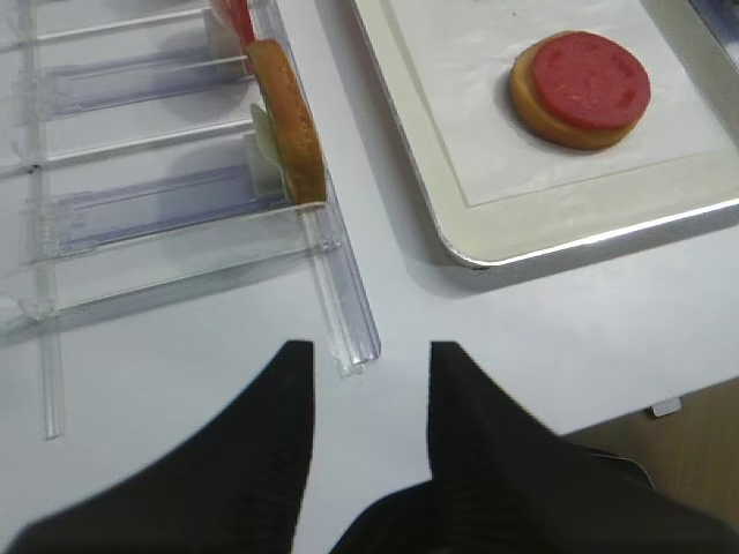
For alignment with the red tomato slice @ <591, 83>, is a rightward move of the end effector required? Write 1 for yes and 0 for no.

1

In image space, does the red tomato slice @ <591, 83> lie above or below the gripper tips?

above

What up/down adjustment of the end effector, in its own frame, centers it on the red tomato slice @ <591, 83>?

3.4 cm up

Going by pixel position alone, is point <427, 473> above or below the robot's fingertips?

below

